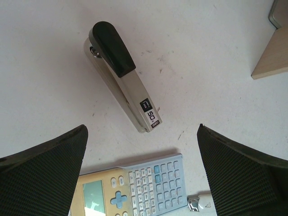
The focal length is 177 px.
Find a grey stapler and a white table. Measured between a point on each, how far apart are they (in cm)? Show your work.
Grey stapler: pixel (122, 81), depth: about 20.9 cm
White table: pixel (216, 67), depth: about 32.5 cm
Offset across the image: about 16.5 cm
Depth offset = 32.5 - 20.9 = 11.6 cm
Straight-line distance = sqrt(offset across the image^2 + depth offset^2) = sqrt(16.5^2 + 11.6^2) = 20.2 cm
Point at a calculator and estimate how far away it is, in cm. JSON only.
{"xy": [135, 186], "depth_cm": 23.5}
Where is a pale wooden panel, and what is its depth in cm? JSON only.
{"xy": [270, 63], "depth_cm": 33.8}
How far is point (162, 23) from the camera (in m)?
0.290
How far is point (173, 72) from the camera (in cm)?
29.1
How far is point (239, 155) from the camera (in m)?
0.086
